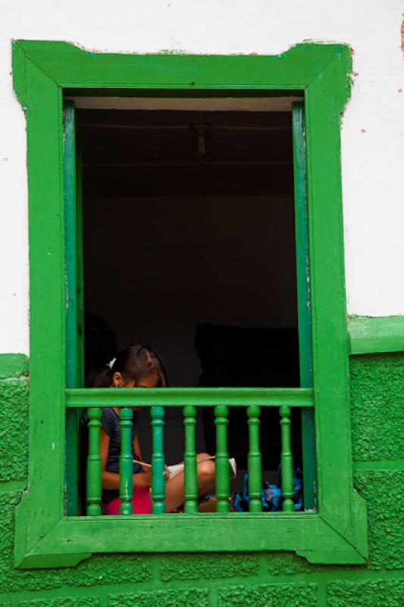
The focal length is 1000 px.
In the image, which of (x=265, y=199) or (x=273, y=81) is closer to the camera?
(x=273, y=81)

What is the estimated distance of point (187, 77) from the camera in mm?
4227

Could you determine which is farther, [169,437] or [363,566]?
[169,437]

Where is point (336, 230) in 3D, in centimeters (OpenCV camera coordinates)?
(57, -31, 419)

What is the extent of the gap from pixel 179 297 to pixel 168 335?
1.00 feet

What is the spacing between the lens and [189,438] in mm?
4105

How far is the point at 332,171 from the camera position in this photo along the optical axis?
13.9ft

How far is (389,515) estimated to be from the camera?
13.5 feet

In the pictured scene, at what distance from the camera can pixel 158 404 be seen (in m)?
4.08

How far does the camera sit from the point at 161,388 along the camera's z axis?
408 centimetres

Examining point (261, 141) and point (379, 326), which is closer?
point (379, 326)

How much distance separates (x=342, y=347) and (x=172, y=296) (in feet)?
11.5

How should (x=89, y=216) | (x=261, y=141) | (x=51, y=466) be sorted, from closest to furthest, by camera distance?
(x=51, y=466) → (x=261, y=141) → (x=89, y=216)

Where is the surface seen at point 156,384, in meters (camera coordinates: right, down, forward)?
(-0.20, 0.36, 4.48)

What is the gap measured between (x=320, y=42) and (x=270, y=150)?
2246mm

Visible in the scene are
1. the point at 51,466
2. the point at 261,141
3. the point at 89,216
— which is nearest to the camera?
the point at 51,466

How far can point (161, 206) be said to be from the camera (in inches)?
297

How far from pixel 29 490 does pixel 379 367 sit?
152 cm

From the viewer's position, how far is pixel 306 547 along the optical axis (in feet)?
13.2

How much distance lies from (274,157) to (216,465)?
10.3 ft

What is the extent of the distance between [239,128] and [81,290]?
6.79 feet

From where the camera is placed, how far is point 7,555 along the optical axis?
3.98m

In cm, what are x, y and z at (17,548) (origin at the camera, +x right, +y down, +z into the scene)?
(-73, 97, 397)
